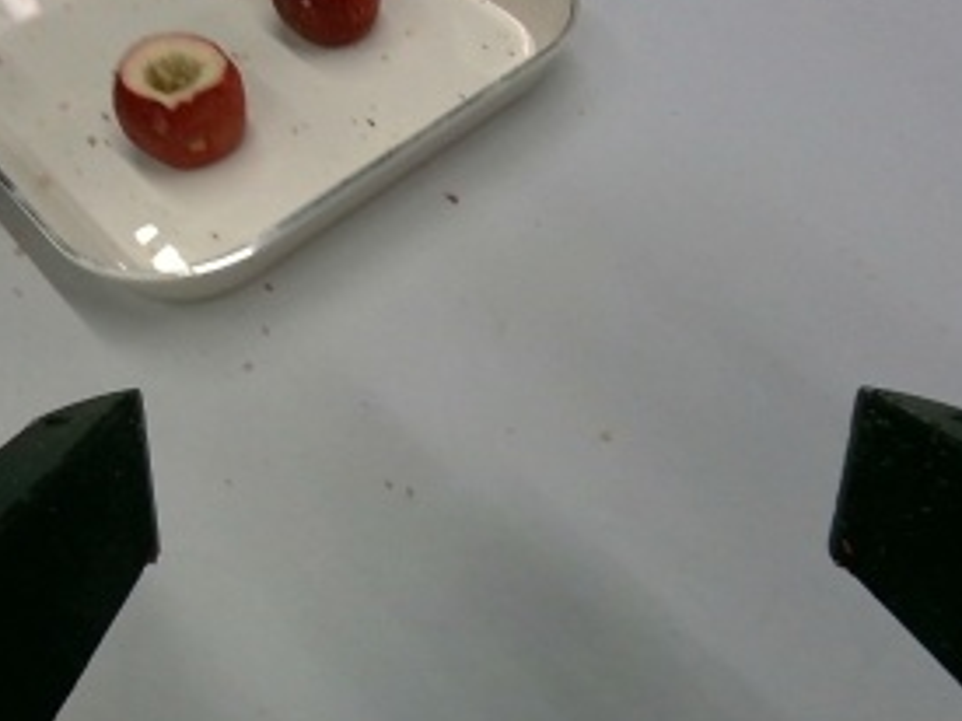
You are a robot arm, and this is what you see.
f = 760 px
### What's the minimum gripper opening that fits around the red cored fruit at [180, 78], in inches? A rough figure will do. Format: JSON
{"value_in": 1}

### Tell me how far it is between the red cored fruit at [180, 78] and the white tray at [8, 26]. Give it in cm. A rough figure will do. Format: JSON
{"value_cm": 7}

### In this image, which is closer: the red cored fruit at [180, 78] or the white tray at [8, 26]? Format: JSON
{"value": "red cored fruit"}

